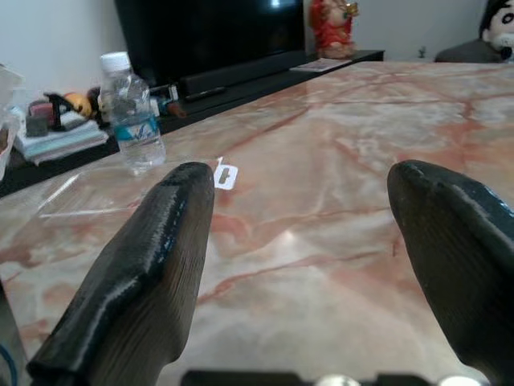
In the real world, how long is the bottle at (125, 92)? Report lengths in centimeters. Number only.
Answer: 13.3
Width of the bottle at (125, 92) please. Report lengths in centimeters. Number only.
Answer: 5.1
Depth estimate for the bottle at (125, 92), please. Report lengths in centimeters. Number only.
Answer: 36.1
